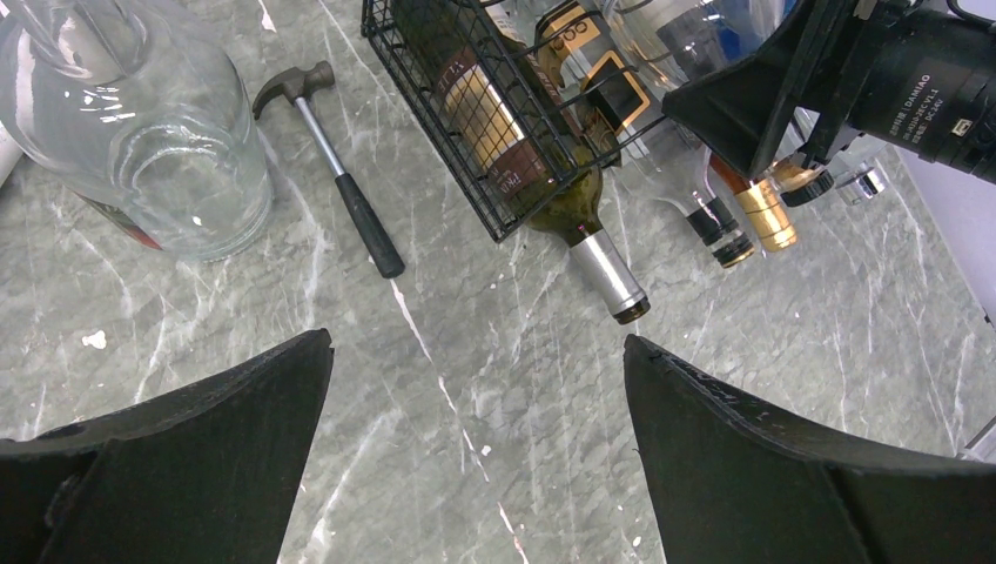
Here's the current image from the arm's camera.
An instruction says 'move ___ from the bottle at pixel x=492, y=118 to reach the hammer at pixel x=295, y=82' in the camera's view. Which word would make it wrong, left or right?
Right
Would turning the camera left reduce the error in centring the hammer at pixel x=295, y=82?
Yes
